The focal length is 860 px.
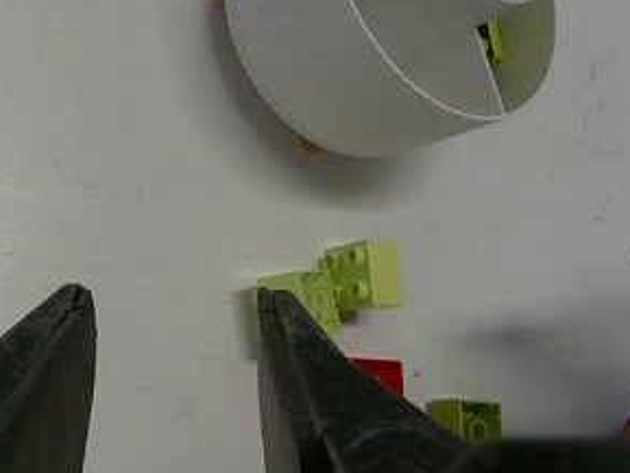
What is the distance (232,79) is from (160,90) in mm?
43

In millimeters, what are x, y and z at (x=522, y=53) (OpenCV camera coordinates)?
(98, -88, 425)

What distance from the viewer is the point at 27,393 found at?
93mm

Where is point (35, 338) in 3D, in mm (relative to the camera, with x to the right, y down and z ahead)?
(-37, 14, 111)

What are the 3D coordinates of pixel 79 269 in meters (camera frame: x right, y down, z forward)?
(-0.096, 0.013, 0.342)

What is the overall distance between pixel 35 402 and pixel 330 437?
0.117 ft

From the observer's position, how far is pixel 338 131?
0.39m

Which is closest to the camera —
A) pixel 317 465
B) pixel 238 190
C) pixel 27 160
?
pixel 317 465

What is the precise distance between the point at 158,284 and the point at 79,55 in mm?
105

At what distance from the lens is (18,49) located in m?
0.34

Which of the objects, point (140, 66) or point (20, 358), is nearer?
point (20, 358)

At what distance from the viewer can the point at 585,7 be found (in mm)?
639

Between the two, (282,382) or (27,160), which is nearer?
(282,382)

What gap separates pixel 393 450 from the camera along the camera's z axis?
0.08 m

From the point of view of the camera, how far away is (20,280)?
32.5 cm

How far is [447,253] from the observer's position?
488 millimetres

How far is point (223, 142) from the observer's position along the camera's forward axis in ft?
1.32

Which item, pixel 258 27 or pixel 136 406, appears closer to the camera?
pixel 136 406

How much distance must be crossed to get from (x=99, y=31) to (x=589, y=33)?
0.40 meters

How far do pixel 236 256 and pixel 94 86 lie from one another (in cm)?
10.0

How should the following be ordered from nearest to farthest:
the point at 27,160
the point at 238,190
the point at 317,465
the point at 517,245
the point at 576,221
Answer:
the point at 317,465 < the point at 27,160 < the point at 238,190 < the point at 517,245 < the point at 576,221

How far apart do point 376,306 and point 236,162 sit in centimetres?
9.5

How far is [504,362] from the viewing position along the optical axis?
19.76 inches
